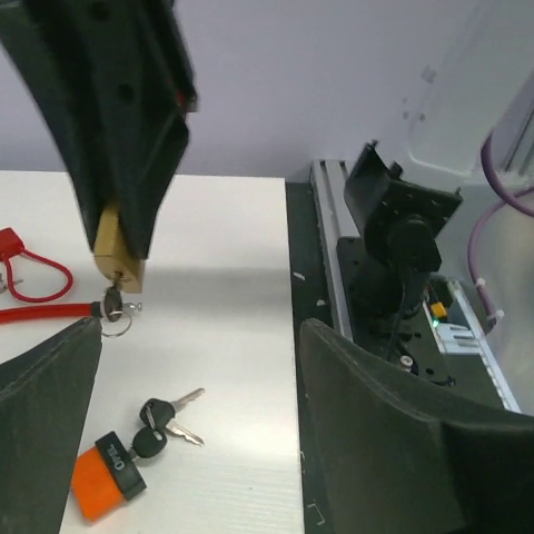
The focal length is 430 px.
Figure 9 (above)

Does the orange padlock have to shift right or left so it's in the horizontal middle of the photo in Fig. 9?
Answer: right
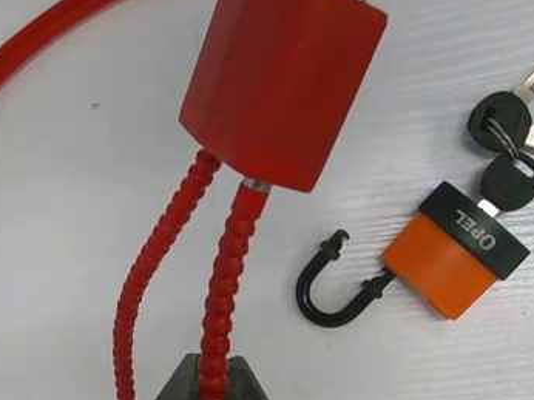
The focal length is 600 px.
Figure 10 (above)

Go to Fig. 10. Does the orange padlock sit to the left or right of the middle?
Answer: right
